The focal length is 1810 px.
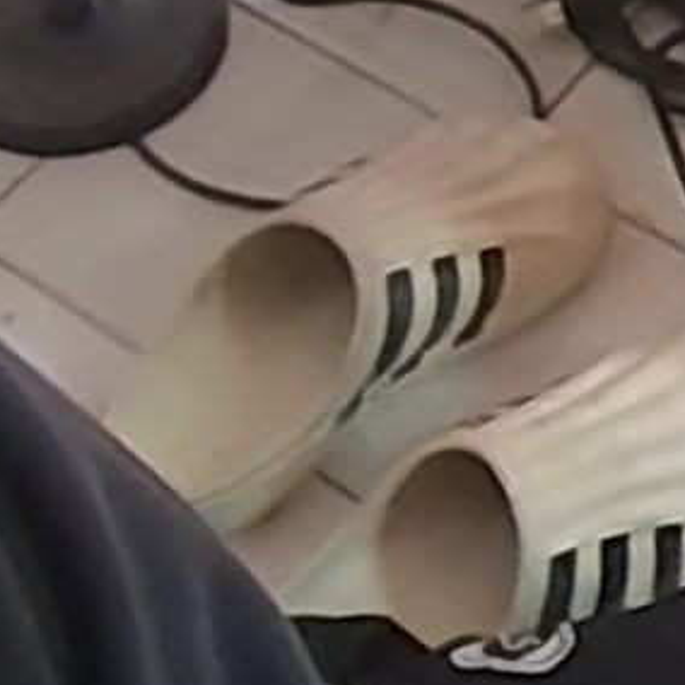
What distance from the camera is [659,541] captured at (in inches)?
28.72

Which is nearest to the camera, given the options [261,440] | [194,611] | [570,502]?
[194,611]

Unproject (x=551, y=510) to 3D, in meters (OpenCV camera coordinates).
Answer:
(0.082, 0.066, 0.710)

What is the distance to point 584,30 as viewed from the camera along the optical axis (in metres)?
0.94

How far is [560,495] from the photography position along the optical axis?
0.71 metres

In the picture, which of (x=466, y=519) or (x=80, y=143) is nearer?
(x=466, y=519)

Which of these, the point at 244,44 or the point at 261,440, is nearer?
the point at 261,440

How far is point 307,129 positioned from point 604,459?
279 mm

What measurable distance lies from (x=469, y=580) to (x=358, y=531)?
5.7 centimetres

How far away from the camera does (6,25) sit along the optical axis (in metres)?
0.91

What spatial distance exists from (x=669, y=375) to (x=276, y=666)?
0.51 m

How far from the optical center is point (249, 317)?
80.0 centimetres

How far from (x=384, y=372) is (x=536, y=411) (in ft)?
0.27

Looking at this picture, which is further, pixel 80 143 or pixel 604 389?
pixel 80 143

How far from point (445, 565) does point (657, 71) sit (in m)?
0.32

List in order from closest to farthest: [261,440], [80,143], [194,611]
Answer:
[194,611] < [261,440] < [80,143]

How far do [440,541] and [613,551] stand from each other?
0.227 feet

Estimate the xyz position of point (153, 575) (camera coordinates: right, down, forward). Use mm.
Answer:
(-26, 32, 260)

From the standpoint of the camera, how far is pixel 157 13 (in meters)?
0.94

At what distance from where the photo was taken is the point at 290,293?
0.79 metres

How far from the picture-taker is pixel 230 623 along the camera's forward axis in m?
0.27

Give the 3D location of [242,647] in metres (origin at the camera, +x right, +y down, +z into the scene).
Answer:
(-0.014, 0.044, 0.271)

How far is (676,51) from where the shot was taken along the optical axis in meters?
0.92
